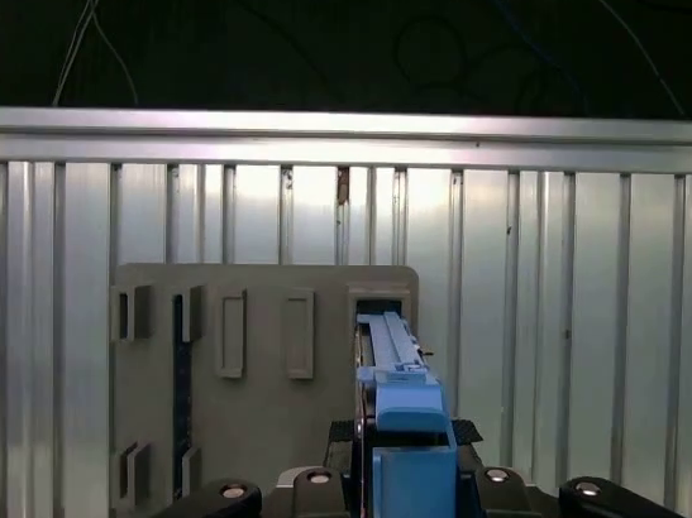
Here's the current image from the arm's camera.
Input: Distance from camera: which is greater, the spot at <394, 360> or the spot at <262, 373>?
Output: the spot at <262, 373>
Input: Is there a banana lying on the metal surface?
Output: No, there is no banana on the metal surface.
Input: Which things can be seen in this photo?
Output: A grooved silvery metal surface, a grey-brown plate with raised slots, a blue part, black gripper fingers and some thin cables.
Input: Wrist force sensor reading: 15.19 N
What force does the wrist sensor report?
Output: 15.19 N
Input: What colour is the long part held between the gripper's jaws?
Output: Light blue
